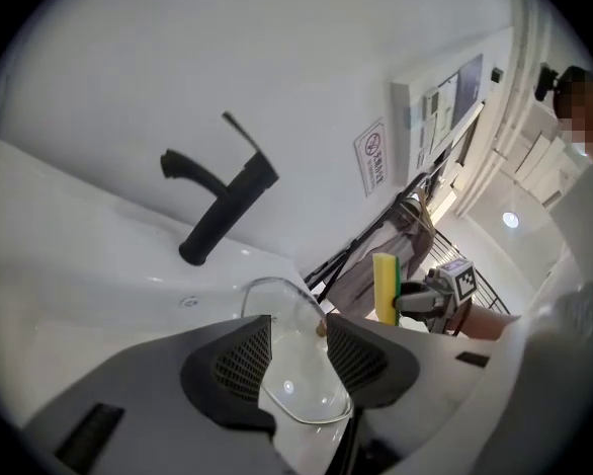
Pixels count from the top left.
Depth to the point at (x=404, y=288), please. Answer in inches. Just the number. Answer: 11.9
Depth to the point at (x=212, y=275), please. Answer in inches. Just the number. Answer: 8.9
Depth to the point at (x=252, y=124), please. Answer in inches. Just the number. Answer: 8.3
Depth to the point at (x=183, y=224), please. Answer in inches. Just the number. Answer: 9.2
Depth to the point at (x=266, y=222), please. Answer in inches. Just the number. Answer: 14.6
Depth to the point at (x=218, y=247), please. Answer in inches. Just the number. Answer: 10.9
